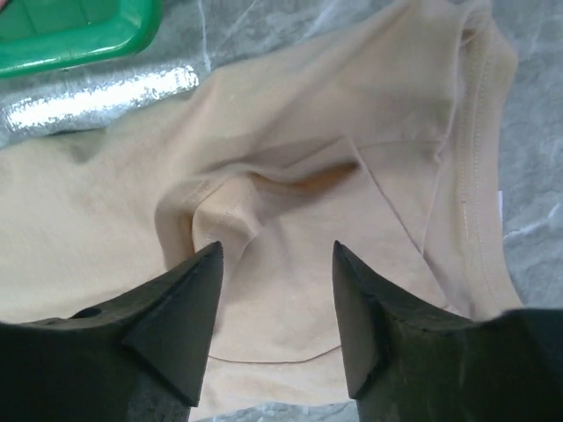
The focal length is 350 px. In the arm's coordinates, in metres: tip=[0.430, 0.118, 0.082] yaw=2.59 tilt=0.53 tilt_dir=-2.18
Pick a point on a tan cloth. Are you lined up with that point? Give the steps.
Tan cloth: at (241, 164)
Going straight down, the gripper lands at: (277, 206)
Error right in the image ≈ -0.020 m
Error up in the image ≈ 0.025 m
Image right, in the arm's axes = (cos(yaw), sin(yaw)) = (cos(2.59), sin(2.59)) = (-0.852, 0.524)
Image up, in the arm's axes = (-sin(yaw), cos(yaw)) = (-0.524, -0.852)
Move = error right × image right + error up × image up = -0.020 × (-0.852, 0.524) + 0.025 × (-0.524, -0.852) = (0.004, -0.032) m
New position = tip + move = (0.430, 0.118) + (0.004, -0.032) = (0.434, 0.086) m
Distance to move = √(0.004² + (-0.032)²) = 0.032 m
Lined up (within 0.02 m)? 0.032 ≥ 0.02, so no
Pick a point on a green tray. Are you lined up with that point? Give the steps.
Green tray: at (46, 34)
Going straight down, the gripper lands at: (277, 206)
Error right in the image ≈ -0.079 m
Error up in the image ≈ 0.085 m
Image right, in the arm's axes = (cos(yaw), sin(yaw)) = (cos(2.59), sin(2.59)) = (-0.852, 0.524)
Image up, in the arm's axes = (-sin(yaw), cos(yaw)) = (-0.524, -0.852)
Move = error right × image right + error up × image up = -0.079 × (-0.852, 0.524) + 0.085 × (-0.524, -0.852) = (0.023, -0.114) m
New position = tip + move = (0.430, 0.118) + (0.023, -0.114) = (0.453, 0.004) m
Distance to move = √(0.023² + (-0.114)²) = 0.116 m
Lined up (within 0.02 m)? 0.116 ≥ 0.02, so no
